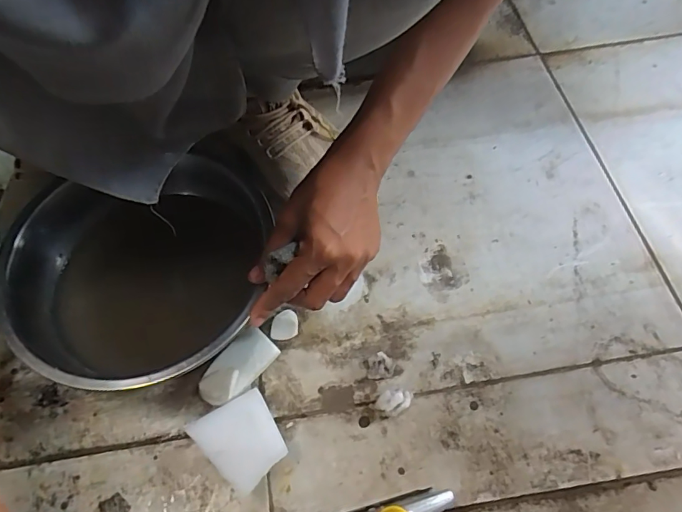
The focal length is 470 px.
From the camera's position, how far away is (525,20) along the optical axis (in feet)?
2.129

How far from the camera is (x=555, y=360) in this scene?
0.430m

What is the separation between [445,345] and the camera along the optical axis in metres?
0.438

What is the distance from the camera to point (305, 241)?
0.340 metres

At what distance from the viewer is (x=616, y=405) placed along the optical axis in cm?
41.0

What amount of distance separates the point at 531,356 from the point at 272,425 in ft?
0.786

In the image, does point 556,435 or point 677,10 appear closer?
point 556,435

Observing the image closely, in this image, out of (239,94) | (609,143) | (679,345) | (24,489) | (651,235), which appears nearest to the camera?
(239,94)

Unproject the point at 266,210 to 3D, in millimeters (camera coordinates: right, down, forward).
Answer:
(-67, -41, 419)

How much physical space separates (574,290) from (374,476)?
25.8 cm

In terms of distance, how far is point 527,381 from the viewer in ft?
1.383

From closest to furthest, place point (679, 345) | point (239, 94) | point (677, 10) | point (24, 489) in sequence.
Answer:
point (239, 94), point (24, 489), point (679, 345), point (677, 10)

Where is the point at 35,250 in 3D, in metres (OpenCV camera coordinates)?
(-0.269, -0.005, 0.411)

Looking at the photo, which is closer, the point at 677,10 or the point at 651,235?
the point at 651,235

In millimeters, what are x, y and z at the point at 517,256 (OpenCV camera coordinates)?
(177, 0, 477)

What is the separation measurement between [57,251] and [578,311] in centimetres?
49.1

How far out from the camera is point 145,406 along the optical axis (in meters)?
0.417

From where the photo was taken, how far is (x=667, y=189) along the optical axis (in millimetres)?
516

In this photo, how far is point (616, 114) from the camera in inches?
22.22

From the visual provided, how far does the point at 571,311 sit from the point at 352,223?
0.802 feet

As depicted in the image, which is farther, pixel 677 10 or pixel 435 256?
pixel 677 10

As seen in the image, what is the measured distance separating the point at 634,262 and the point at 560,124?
18.8cm

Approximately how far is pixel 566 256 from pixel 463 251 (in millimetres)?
102
